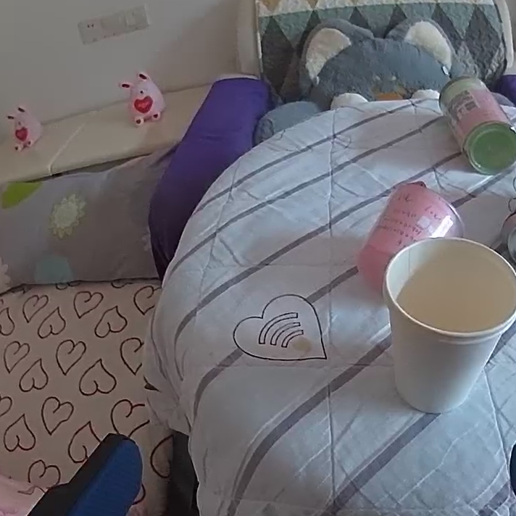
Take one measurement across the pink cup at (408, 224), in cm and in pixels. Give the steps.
True size ≈ 7.9 cm
Edge pixels: (357, 260), (445, 200)
Apparent size = √((445 - 357)² + (260 - 200)²) = 107 px
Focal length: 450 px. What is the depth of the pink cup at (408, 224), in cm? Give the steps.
Depth = focal length × true size / apparent size = 450 × 7.9 / 107 = 33.2 cm
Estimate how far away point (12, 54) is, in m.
1.10
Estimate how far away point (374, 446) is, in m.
0.26
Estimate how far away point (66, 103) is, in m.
1.28
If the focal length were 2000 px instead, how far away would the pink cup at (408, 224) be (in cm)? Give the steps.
Depth = focal length × true size / apparent size = 2000 × 7.9 / 107 = 147.7 cm
